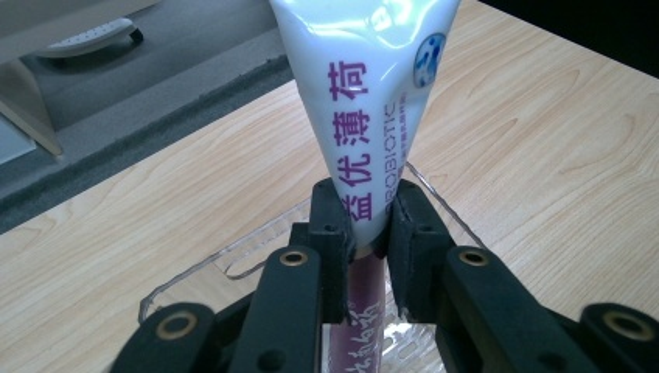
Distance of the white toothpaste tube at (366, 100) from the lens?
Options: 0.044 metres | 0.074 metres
0.074 metres
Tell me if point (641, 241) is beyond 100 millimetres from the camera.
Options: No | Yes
Yes
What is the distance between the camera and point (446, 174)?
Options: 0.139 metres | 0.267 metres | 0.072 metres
0.267 metres
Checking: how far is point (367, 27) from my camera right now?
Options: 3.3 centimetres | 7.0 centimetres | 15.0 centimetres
7.0 centimetres
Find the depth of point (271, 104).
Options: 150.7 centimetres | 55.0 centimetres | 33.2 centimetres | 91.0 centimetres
33.2 centimetres
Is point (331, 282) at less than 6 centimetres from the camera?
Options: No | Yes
No
